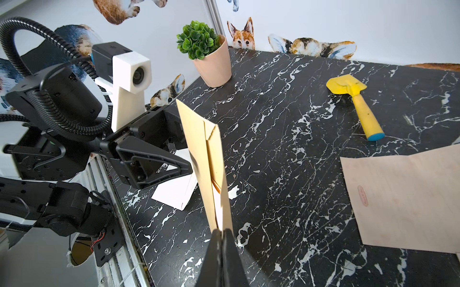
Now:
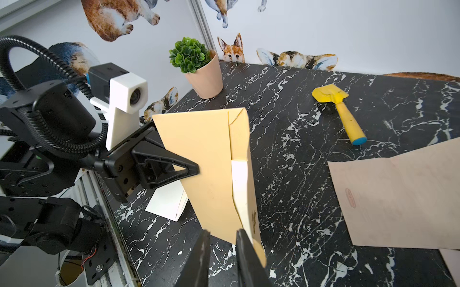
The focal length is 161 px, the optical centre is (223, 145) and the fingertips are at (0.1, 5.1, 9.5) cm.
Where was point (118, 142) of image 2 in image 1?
[122, 124]
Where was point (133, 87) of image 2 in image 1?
[135, 65]
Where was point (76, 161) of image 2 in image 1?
[85, 144]
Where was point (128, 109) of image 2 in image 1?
[131, 89]
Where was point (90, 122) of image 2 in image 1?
[97, 105]
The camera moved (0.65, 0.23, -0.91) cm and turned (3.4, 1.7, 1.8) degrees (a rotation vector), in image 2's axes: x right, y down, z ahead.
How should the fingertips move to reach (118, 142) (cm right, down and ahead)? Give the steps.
Match in image 1: (122, 124)
Lens distortion: small
Without the rotation = (122, 124) rotated by (-3.4, -1.7, -1.8) degrees = (115, 137)
Disparity in y = 137 − 142 = -5 px, too small to triangulate
Estimated depth ≈ 18.6 cm
Right of the camera = (x − centre x) × depth ÷ focal length = (118 − 223) × 18.6 ÷ 161 = -12.1 cm
Down from the camera = (y − centre y) × depth ÷ focal length = (142 − 145) × 18.6 ÷ 161 = -0.3 cm
From the fingertips = (right, down, depth) − fingertips = (-12.1, -0.3, 18.6) − (0.1, 5.1, 9.5) = (-12.2, -5.4, 9.1) cm
Between the fingers? no
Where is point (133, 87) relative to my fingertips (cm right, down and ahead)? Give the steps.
Match in image 1: (135, 65)
Lens distortion: small
Without the rotation = (135, 65) rotated by (-3.4, -1.7, -1.8) degrees = (129, 78)
Disparity in y = 78 − 87 = -9 px, too small to triangulate
Estimated depth ≈ 15.3 cm
Right of the camera ≈ -8.5 cm
Down from the camera ≈ -5.1 cm
From the fingertips = (right, down, depth) − fingertips = (-8.5, -5.1, 15.3) − (0.1, 5.1, 9.5) = (-8.6, -10.2, 5.8) cm
Between the fingers? no
